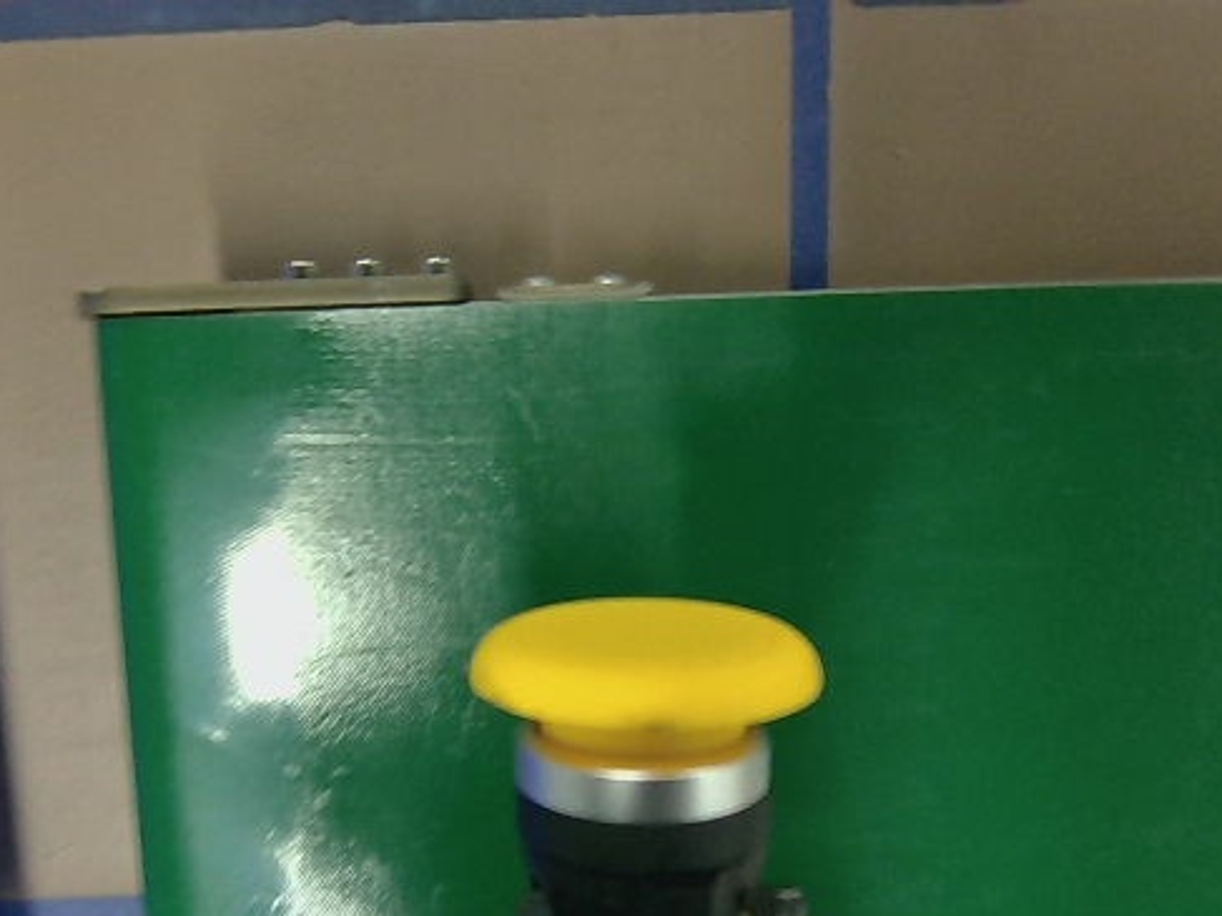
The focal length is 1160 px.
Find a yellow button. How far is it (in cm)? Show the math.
Position in the image: (636, 678)
Edge pixels: (470, 678), (821, 678)
Size in pixels = 821 - 470 = 351 px
Real size ≈ 4.2 cm
Distance = focal length * real size / size in pixels = 1160 * 4.2 / 351 = 13.9 cm
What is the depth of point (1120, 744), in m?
0.256
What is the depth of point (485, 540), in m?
0.249
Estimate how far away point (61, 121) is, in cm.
30.0
